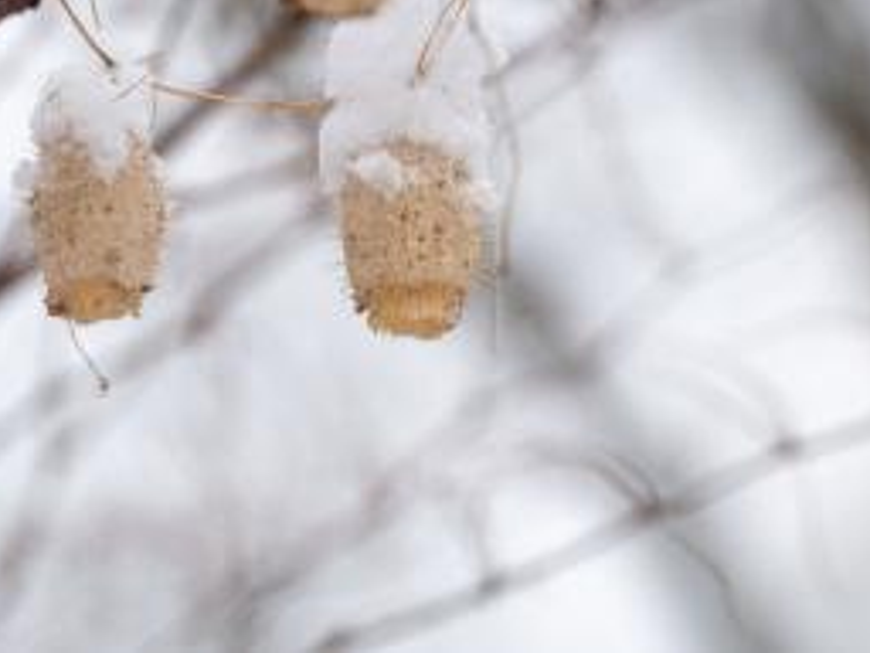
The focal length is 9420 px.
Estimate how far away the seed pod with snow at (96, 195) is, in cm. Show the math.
Edges: (81, 67), (113, 321)
True span ≈ 4.7 cm
Span in pixels = sqrt((113 - 81)^2 + (321 - 67)^2) = 256 px
Distance from the camera = focal length * true span / span in pixels = 9420 * 4.7 / 256 = 172.9 cm
